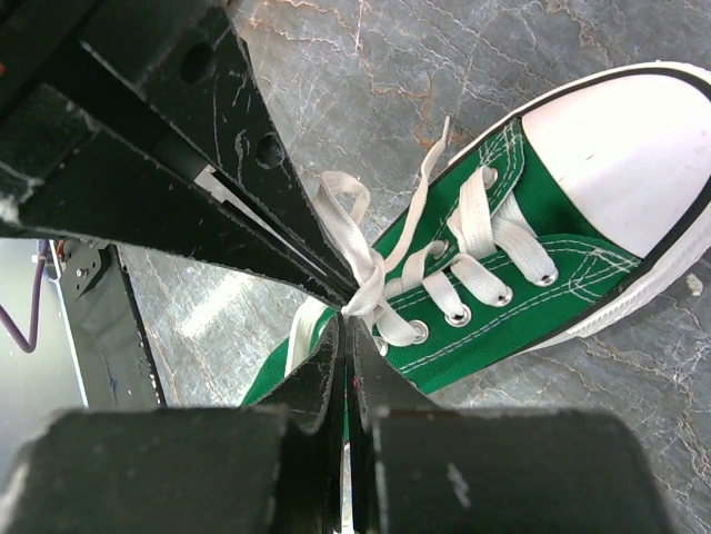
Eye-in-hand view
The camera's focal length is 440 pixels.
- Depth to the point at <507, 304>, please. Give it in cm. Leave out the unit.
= 16
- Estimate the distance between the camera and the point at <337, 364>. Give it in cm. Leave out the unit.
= 10
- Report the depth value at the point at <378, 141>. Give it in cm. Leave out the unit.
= 25
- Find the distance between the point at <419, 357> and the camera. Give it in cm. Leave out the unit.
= 17
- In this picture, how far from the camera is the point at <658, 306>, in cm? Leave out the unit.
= 17
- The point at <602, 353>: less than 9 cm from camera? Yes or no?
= No
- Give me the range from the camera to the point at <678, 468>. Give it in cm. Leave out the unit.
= 16
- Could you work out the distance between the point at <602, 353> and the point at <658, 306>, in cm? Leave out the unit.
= 3
